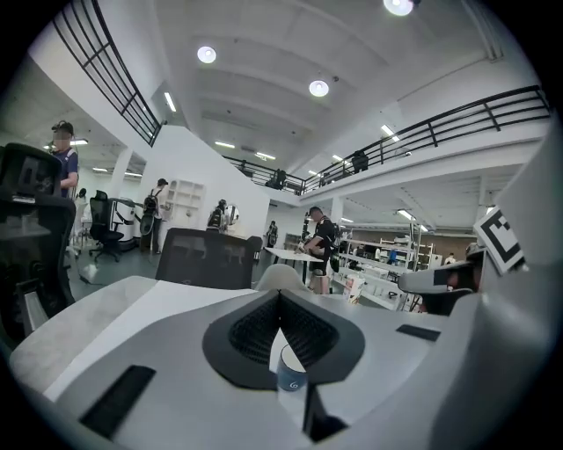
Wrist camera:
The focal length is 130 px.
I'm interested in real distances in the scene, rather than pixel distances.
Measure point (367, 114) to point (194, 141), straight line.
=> 4.90 metres
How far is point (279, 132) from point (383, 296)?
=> 6.78 metres
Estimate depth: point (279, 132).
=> 4.94 metres
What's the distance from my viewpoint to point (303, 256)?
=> 1.90 metres
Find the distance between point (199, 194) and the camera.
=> 2.96 metres
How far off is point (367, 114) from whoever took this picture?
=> 2.75 metres
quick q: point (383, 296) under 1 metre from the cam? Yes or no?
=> no
